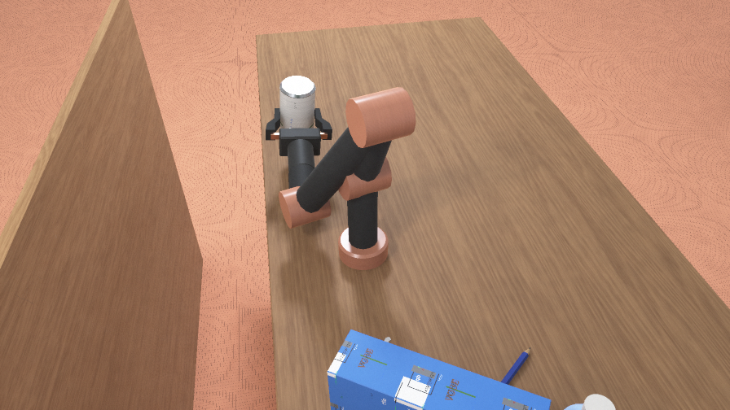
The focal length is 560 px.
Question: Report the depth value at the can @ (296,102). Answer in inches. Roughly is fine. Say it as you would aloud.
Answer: Forty inches

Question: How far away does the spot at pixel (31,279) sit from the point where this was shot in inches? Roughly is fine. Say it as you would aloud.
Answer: Thirty-one inches

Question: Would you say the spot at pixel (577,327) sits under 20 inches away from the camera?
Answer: Nope

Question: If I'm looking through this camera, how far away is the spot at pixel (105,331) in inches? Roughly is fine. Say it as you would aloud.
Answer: Forty-one inches

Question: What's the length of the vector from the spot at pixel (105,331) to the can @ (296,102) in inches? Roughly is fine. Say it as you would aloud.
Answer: Twenty-two inches

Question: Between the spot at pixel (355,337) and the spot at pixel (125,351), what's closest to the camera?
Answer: The spot at pixel (355,337)

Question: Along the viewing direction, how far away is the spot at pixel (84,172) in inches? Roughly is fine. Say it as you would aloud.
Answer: Forty-one inches

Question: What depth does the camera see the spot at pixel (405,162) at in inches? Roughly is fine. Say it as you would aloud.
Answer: Forty-five inches

